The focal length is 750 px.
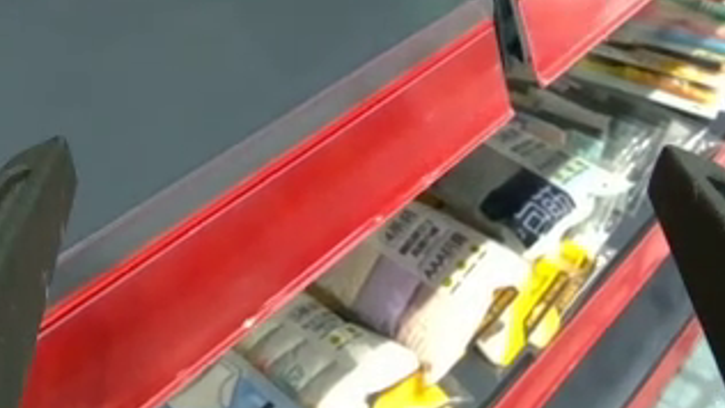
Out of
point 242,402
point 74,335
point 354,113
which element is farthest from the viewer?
point 242,402

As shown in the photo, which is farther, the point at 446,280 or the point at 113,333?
the point at 446,280

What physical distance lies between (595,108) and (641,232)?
161 mm

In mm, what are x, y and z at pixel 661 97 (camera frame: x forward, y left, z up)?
(924, -357, 128)

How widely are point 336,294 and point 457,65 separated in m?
0.438

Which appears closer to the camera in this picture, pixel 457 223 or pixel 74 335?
pixel 74 335

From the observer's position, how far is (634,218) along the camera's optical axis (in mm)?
773

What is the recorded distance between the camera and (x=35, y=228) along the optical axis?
10.7 centimetres

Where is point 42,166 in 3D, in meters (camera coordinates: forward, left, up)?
(0.114, 0.050, 0.006)

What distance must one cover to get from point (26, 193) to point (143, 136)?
11.7cm

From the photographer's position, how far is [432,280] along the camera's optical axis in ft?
2.132

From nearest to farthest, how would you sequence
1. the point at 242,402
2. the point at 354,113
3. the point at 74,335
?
1. the point at 74,335
2. the point at 354,113
3. the point at 242,402

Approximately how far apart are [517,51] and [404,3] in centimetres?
5.3

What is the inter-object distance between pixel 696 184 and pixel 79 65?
205mm

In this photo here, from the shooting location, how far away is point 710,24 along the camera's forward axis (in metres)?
1.031

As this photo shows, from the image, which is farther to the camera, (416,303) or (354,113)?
(416,303)

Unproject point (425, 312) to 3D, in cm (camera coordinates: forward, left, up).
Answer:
(64.0, -5.2, -9.2)

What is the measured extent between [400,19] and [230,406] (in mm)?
397

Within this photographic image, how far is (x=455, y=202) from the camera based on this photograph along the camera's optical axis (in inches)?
27.42

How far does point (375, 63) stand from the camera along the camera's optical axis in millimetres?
249

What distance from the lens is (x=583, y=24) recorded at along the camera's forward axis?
0.322 metres

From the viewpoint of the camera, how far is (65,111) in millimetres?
232

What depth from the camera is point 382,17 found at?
0.270 metres
